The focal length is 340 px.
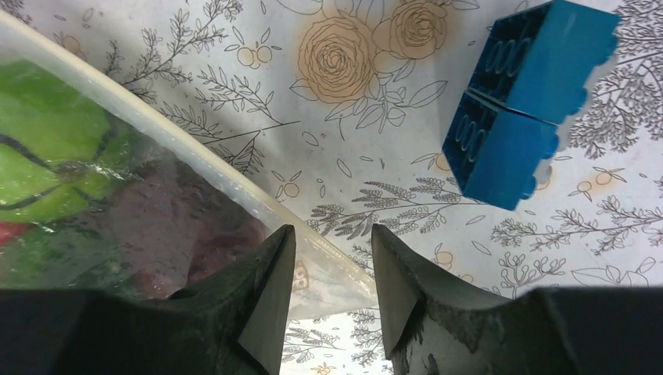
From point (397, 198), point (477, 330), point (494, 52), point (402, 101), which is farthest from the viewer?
point (397, 198)

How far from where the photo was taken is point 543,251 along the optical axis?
0.189 m

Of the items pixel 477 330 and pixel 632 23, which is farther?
pixel 632 23

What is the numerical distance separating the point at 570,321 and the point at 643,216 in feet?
0.643

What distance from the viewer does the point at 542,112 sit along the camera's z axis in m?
0.105

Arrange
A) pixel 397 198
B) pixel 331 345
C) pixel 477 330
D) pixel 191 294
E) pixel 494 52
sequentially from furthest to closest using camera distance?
pixel 331 345 → pixel 397 198 → pixel 494 52 → pixel 191 294 → pixel 477 330

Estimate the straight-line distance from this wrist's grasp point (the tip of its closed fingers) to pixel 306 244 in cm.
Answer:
3.2

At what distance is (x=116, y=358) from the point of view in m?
0.036

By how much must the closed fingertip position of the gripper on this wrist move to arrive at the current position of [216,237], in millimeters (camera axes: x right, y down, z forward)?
(-59, 5, 21)

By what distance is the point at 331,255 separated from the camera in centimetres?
18.0

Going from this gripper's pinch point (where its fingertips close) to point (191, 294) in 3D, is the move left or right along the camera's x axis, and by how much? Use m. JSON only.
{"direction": "left", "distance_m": 0.031}

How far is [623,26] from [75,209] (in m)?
0.258

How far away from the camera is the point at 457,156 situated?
14.4 centimetres

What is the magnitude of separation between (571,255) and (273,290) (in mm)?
174

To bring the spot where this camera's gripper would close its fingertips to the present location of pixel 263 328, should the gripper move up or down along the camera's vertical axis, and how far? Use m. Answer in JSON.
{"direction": "down", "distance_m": 0.017}

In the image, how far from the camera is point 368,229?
0.202 metres

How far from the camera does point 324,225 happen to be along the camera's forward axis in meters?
0.207

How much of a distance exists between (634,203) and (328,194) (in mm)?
159

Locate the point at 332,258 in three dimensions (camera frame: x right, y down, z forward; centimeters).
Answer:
(-0.1, 3.6, 18.1)

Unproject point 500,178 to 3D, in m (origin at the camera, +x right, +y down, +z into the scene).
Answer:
(0.057, -0.004, 0.115)

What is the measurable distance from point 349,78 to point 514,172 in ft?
0.309

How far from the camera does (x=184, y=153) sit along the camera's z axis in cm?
16.3

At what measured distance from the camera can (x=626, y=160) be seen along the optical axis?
164mm

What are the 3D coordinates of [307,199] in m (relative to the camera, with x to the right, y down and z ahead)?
(-0.016, 0.005, 0.202)

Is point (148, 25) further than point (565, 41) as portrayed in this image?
Yes

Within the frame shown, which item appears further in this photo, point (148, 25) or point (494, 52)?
point (148, 25)

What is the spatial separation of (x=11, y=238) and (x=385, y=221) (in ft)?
0.595
